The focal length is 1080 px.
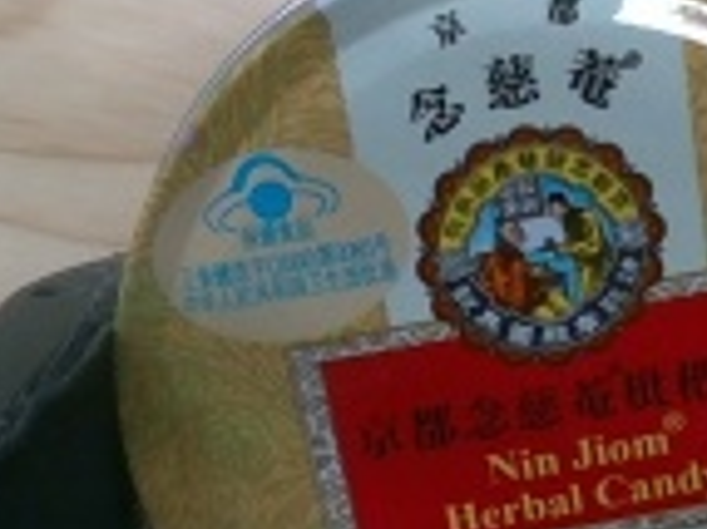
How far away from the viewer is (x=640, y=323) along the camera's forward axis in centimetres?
7.8

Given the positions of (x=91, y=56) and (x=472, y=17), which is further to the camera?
(x=91, y=56)

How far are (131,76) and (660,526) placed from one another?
8.6 centimetres

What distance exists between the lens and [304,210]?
7.7 cm

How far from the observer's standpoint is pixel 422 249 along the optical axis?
77 millimetres

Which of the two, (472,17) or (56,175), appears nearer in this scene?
(472,17)

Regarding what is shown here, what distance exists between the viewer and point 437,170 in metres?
0.076

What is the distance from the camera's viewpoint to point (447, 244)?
0.252 ft

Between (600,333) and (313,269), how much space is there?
0.070 feet

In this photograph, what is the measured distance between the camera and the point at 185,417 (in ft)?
0.272

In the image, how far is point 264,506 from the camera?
8.3 cm

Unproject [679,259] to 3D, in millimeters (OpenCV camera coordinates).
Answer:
(24, 0, 76)

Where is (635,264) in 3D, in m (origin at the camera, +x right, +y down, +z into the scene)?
(0.021, 0.000, 0.076)

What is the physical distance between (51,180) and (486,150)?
7.9 centimetres

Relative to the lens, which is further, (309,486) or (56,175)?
(56,175)

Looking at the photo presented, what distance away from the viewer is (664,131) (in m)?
0.074

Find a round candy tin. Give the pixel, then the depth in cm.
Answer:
[561,333], 7.8 cm
